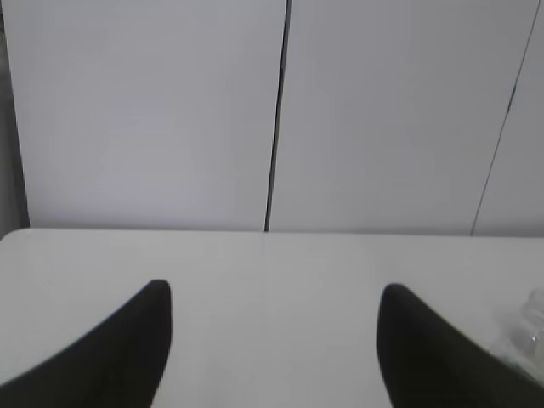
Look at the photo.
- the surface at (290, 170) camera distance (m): 0.675
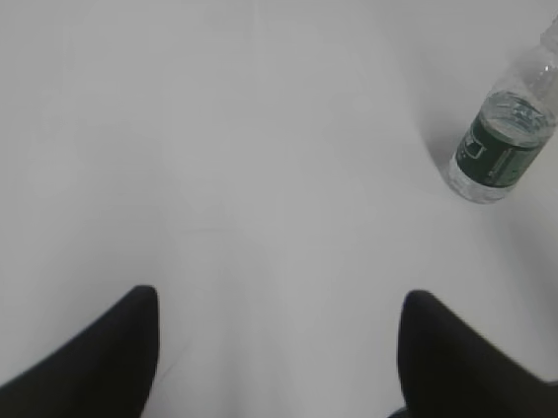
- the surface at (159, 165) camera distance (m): 0.443
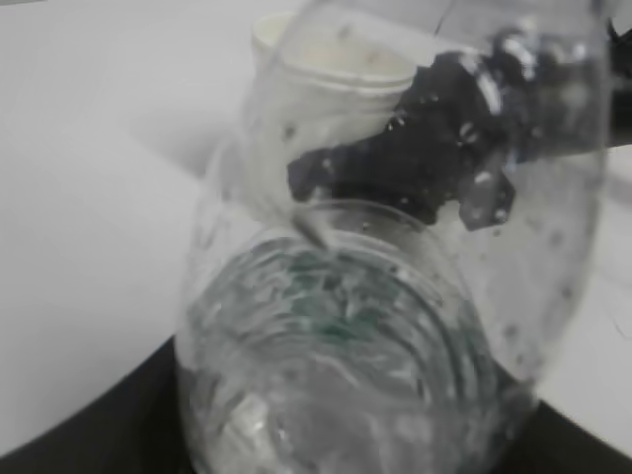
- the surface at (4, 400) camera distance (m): 0.147
